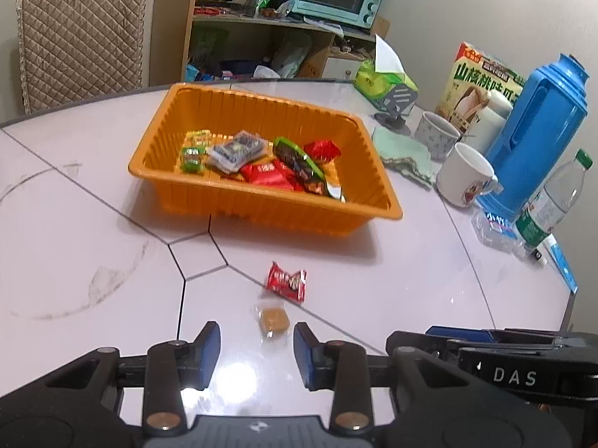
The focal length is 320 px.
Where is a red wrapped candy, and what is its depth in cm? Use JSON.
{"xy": [286, 282], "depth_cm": 29.0}
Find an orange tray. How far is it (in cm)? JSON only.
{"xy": [331, 218], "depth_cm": 33.3}
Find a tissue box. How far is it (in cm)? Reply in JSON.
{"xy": [383, 79], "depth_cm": 61.3}
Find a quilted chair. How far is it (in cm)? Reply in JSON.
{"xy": [81, 38], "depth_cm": 75.0}
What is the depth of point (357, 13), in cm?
106.8
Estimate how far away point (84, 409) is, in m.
0.058
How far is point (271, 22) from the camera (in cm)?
89.4
